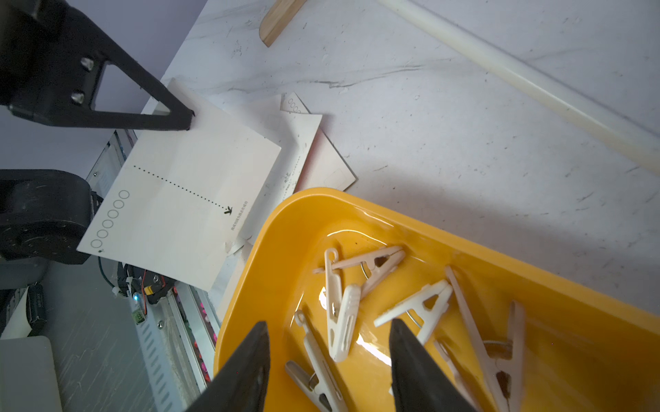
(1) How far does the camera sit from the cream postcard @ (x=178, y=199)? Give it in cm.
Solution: 19.7
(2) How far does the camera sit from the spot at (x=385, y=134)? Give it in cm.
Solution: 21.2
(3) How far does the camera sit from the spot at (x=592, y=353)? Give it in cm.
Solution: 12.6
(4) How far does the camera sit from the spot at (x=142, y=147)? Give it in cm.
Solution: 18.1
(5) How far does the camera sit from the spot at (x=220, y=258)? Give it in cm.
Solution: 21.5
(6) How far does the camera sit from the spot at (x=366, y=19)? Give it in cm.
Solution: 25.1
